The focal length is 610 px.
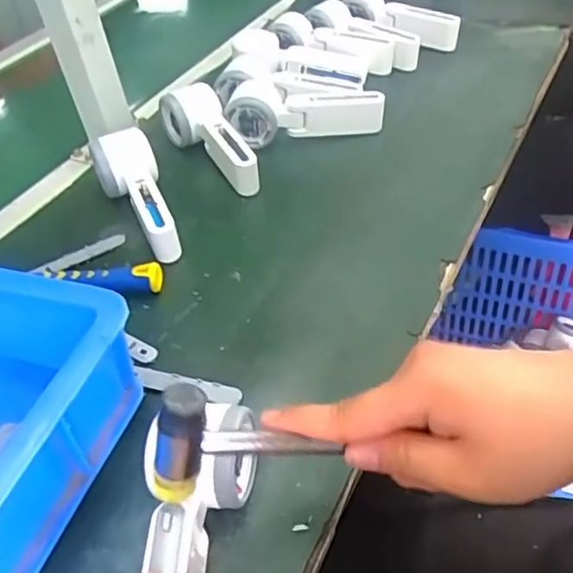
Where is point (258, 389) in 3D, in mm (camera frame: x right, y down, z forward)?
(-20, 72, 425)

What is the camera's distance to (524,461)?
28.4 centimetres

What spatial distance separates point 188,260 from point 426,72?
431mm

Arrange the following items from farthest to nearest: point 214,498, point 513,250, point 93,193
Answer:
point 513,250 → point 93,193 → point 214,498

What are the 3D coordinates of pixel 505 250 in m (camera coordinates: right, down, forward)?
(0.376, -0.062, 1.047)

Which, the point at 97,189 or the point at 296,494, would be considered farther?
the point at 97,189

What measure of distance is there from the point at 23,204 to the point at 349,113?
352mm

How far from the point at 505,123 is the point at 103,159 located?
1.552 feet

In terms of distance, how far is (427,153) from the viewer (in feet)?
2.317

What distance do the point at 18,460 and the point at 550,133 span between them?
34.67 inches

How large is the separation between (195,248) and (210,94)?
19.6 centimetres

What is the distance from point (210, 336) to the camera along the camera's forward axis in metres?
0.474

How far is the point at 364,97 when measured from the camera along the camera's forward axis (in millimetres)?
638

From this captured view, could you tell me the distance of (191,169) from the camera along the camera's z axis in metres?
0.651

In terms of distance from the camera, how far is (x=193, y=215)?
590 mm

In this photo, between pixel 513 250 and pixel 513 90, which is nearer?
pixel 513 90

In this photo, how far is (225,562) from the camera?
0.346 meters

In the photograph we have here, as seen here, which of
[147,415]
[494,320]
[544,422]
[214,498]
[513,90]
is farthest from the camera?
[494,320]

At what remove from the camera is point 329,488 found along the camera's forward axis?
1.214ft

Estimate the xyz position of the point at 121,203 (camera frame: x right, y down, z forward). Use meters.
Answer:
(-0.163, -0.082, 0.602)

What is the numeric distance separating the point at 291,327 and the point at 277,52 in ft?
1.352

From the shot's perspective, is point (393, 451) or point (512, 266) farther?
point (512, 266)

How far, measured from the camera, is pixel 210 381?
0.432 meters
